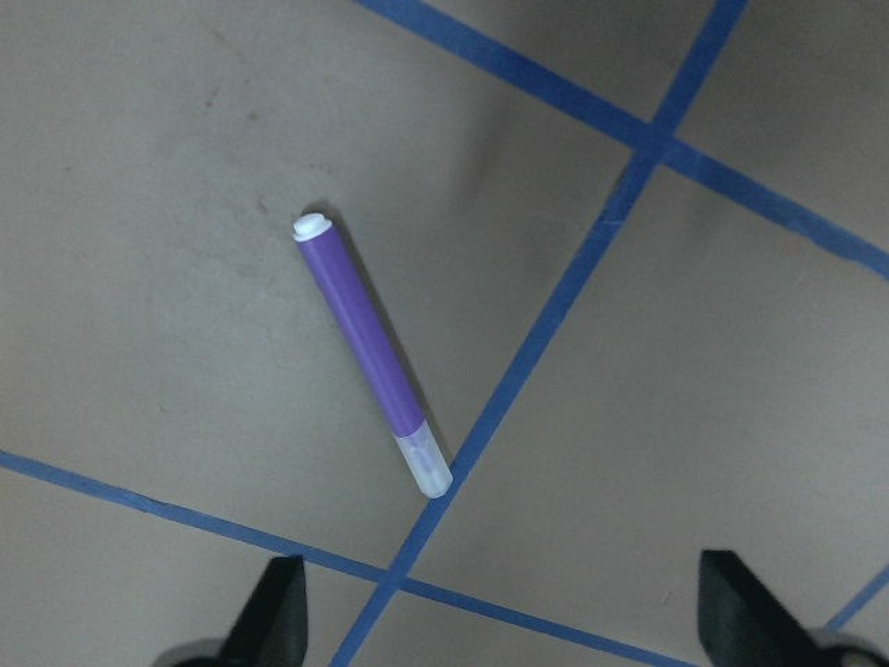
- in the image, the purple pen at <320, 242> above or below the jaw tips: above
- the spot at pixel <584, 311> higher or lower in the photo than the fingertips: higher
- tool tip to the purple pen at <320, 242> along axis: 8.1 cm
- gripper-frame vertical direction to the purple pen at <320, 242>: up
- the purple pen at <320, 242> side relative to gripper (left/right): left
